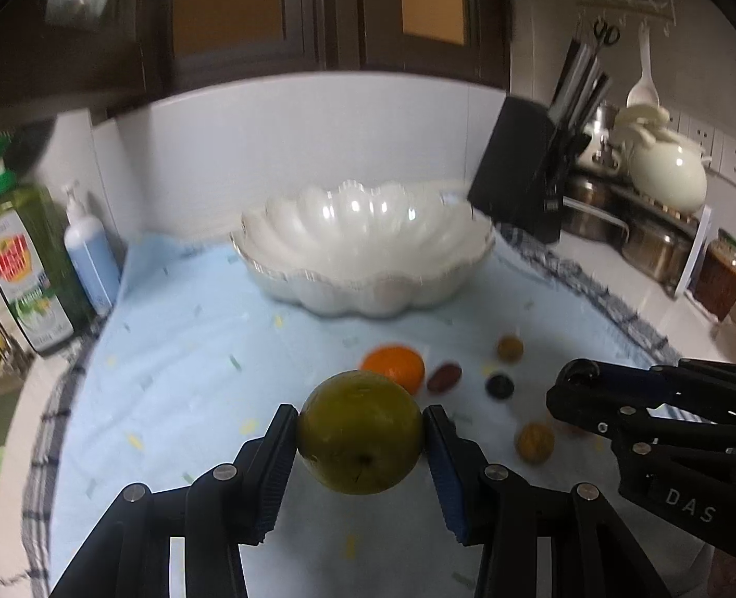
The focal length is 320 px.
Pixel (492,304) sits 12.3 inches from the camera.
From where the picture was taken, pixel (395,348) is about 8.8 inches away.
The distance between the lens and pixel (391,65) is 17.7 inches.
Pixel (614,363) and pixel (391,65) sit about 21.5 inches from each other.
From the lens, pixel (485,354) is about 10.1 inches away.
